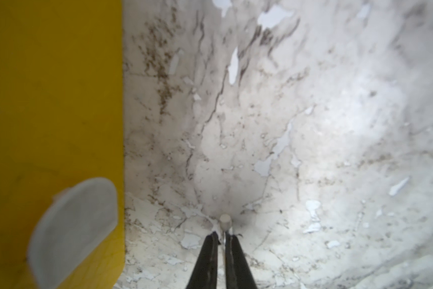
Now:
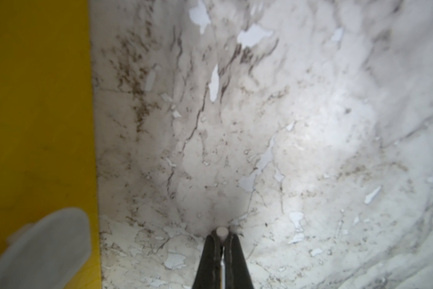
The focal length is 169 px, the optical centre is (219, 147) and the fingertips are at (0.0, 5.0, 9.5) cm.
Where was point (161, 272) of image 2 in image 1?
[178, 250]
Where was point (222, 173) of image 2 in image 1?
[239, 157]
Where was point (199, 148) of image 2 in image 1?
[217, 131]
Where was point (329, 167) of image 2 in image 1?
[350, 154]
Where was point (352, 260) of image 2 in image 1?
[373, 257]
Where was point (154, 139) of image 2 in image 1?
[175, 121]
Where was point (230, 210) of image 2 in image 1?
[245, 194]
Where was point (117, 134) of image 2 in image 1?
[142, 116]
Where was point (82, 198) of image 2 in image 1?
[111, 171]
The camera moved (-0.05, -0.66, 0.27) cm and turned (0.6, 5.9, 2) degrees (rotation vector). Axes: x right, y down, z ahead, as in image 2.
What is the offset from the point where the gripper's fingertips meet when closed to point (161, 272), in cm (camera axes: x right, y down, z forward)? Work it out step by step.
Same point in image 1: (178, 250)
Lens distortion: small, but non-square pixels can throw off triangulation
Depth ≈ 11.0 cm
Right of the camera ≈ -3.8 cm
Down from the camera ≈ 7.6 cm
Offset = (right, down, depth) - fingertips = (-3.8, 7.6, 11.0) - (0.0, 5.0, 9.5) = (-3.8, 2.6, 1.5) cm
Is that point where the fingertips would close? no
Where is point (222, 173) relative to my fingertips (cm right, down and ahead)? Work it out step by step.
Same point in image 1: (239, 157)
Lens distortion: small
Corrected for the turn = (239, 157) rotated by (-0.6, -5.9, -2) degrees = (222, 158)
Shift in y = 158 - 173 = -15 px
Pixels from centre = 158 - 147 = 11 px
Depth = (focal length × move down - pixels from centre × move ahead) / shift = (169 × (-0.66) - 11 × 0.27) / (-15) = (-111.54 - 2.97) / (-15) = -114.51 / (-15) = 7.6 cm
Right of the camera = (x - centre x) × depth / focal length = (222 - 219) × 7.6 / 169 = 0.1 cm
Down from the camera = (y - centre y) × depth / focal length = (173 - 147) × 7.6 / 169 = 1.2 cm
Offset = (right, down, depth) - fingertips = (0.1, 1.2, 7.6) - (0.0, 5.0, 9.5) = (0.1, -3.8, -1.9) cm
Is that point where the fingertips would close? no
